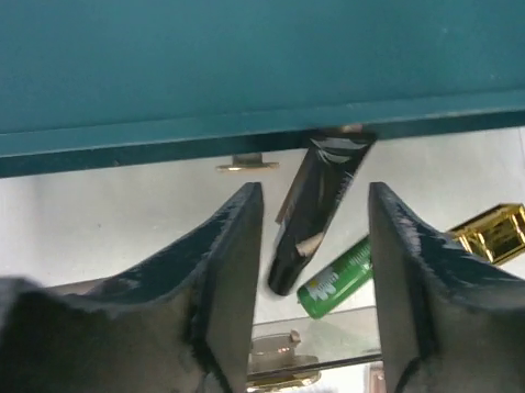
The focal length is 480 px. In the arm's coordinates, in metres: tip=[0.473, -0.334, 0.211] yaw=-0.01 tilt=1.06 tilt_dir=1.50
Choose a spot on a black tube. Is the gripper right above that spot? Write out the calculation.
Black tube: pixel (328, 176)
Going straight down, the gripper lands at: (298, 198)
Offset right in the picture: about 0.014 m
Offset up in the picture: about 0.010 m
Picture right, in the arm's axes = (cos(yaw), sin(yaw)) = (cos(-0.01), sin(-0.01)) = (1.000, -0.010)
Picture up, in the arm's axes = (-sin(yaw), cos(yaw)) = (0.010, 1.000)
Move = offset right * picture right + offset up * picture up = 0.014 * (1.000, -0.010) + 0.010 * (0.010, 1.000) = (0.014, 0.010) m
Goal = tip + move = (0.473, -0.334) + (0.014, 0.010) = (0.487, -0.324) m
Length of the move = sqrt(0.014^2 + 0.010^2) = 0.017 m
Lined up (within 0.02 m)? 0.017 < 0.02, so yes
